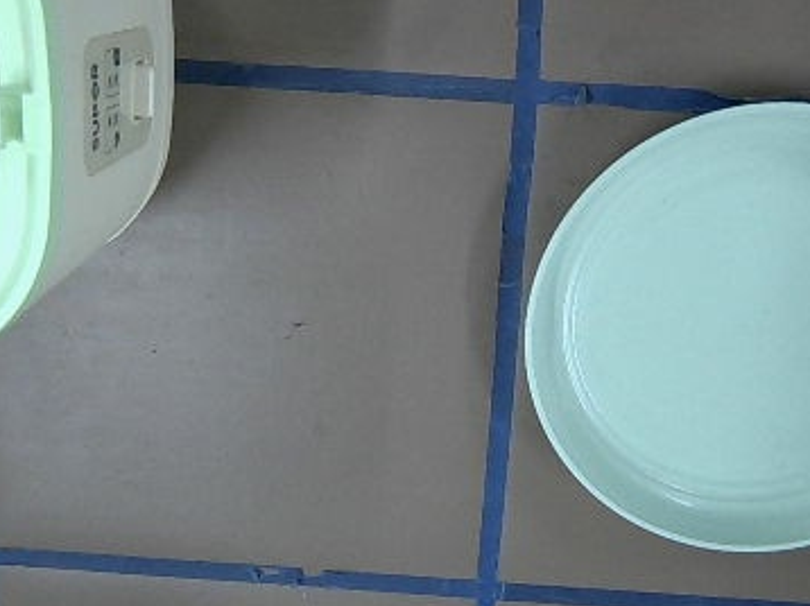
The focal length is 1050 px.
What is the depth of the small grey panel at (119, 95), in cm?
34.4
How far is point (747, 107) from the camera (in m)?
0.411
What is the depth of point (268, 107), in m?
0.441
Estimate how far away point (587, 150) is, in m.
0.443
